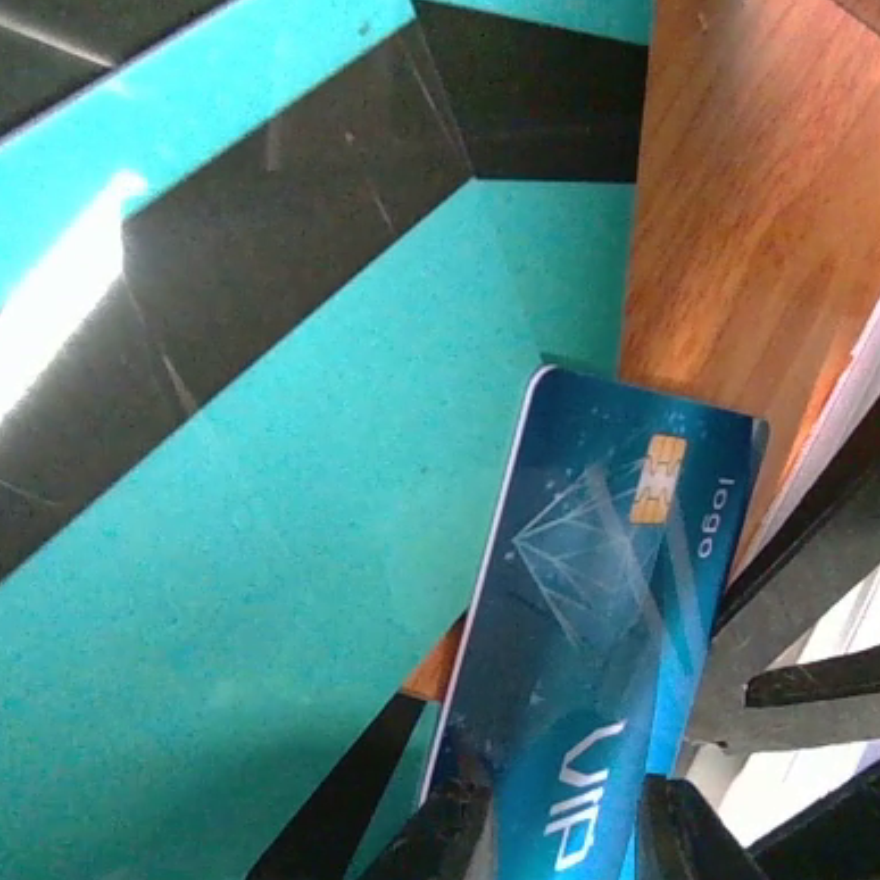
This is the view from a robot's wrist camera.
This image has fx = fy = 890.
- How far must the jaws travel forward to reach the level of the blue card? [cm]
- 2.7 cm.
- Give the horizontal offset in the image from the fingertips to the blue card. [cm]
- Right by 0.7 cm.
